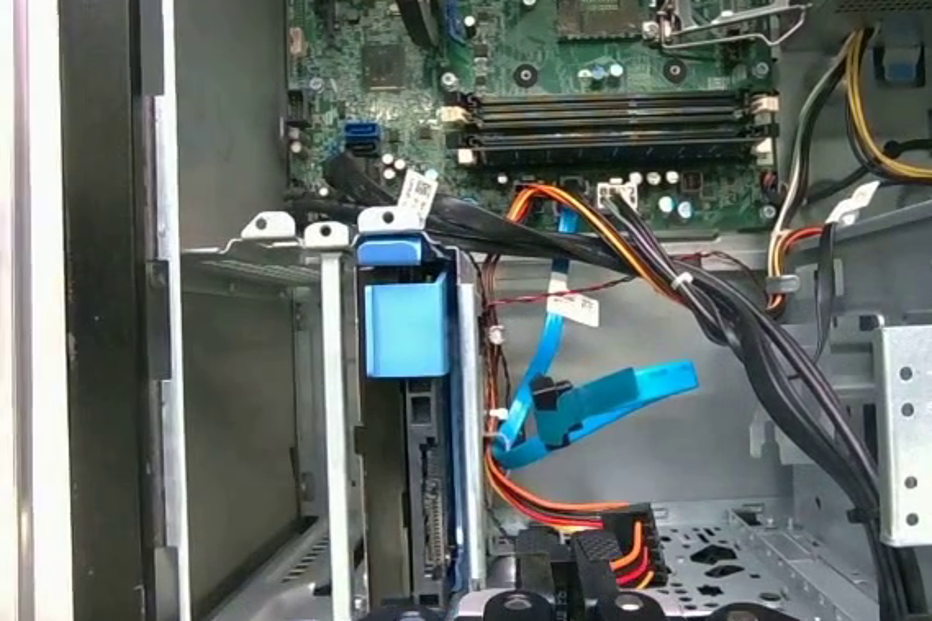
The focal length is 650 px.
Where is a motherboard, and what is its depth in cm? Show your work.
Pixel: (470, 48)
Endpoints: (289, 72), (773, 72)
Size in pixels = 773 − 289 = 484 px
Actual size ≈ 24.3 cm
Depth = focal length × actual size ÷ size in pixels = 650 × 24.3 ÷ 484 = 32.6 cm
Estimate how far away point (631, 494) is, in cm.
34.0
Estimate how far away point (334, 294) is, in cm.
18.6
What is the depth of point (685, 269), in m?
0.27
